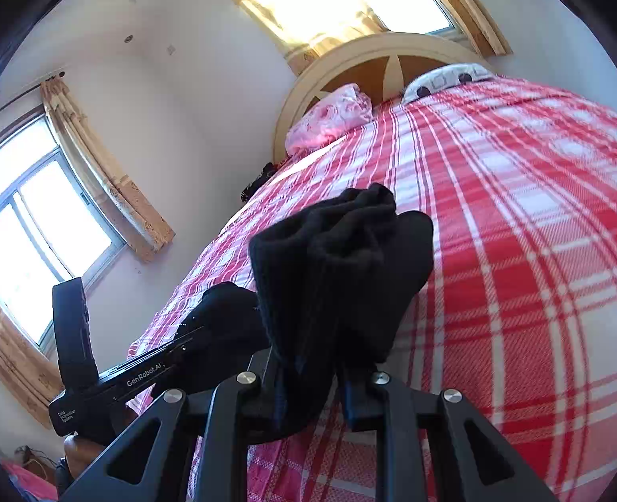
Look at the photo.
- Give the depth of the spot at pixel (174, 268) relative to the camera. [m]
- About 1.484 m.
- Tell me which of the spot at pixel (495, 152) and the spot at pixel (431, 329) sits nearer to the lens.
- The spot at pixel (431, 329).
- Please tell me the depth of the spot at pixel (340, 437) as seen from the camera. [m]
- About 0.129 m.
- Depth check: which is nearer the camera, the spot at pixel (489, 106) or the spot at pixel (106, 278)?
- The spot at pixel (489, 106).
